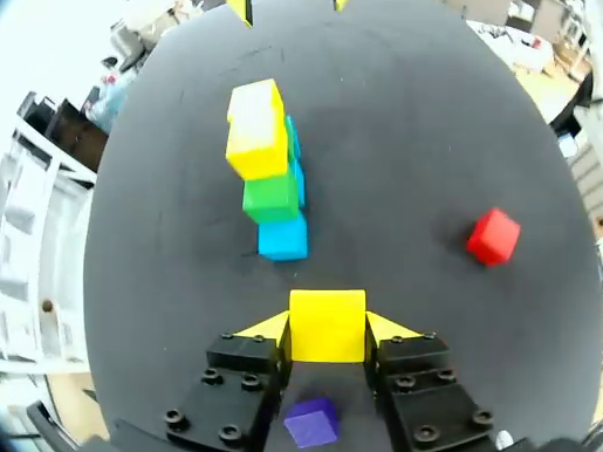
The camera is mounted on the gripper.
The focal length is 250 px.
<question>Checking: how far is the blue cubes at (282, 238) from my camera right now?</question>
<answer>Somewhere near 0.174 meters.</answer>
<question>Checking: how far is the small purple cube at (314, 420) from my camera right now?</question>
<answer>Somewhere near 0.131 meters.</answer>
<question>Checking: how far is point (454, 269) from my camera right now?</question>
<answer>Somewhere near 0.168 meters.</answer>
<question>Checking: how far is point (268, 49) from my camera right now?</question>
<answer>Somewhere near 0.300 meters.</answer>
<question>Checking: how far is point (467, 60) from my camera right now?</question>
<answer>Somewhere near 0.228 meters.</answer>
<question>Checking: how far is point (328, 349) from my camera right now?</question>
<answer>Somewhere near 0.092 meters.</answer>
